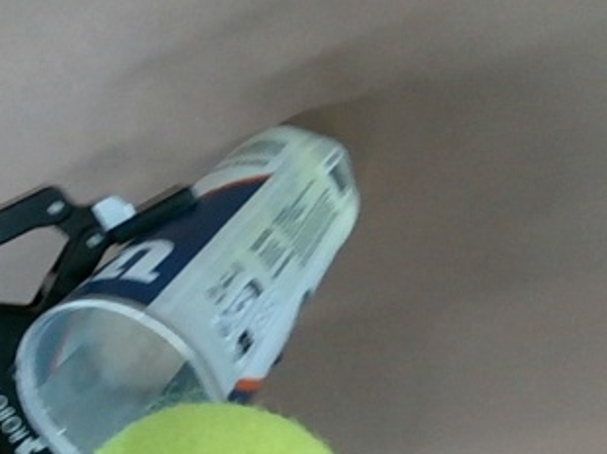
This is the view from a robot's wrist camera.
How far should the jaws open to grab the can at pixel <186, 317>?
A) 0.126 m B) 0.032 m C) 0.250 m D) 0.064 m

D) 0.064 m

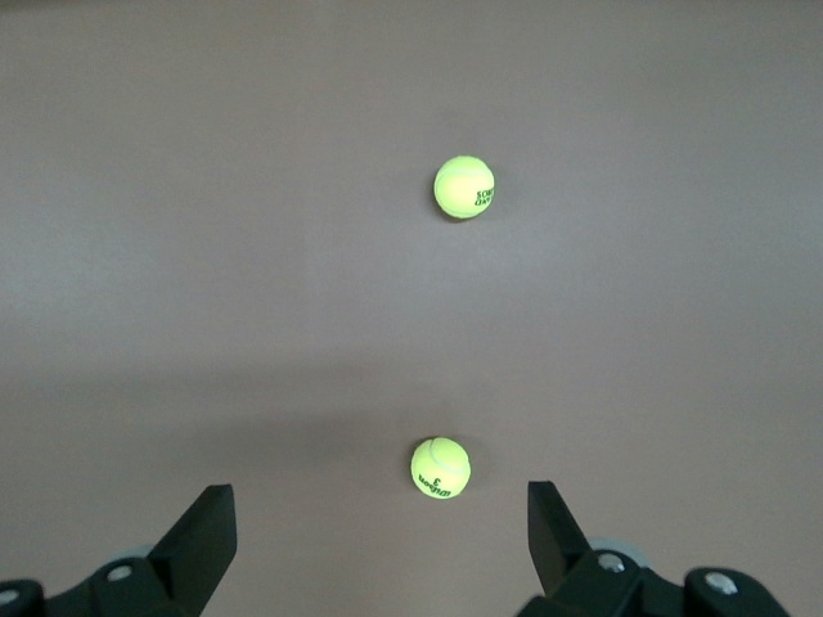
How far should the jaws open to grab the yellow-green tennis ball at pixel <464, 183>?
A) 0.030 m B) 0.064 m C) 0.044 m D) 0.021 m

B) 0.064 m

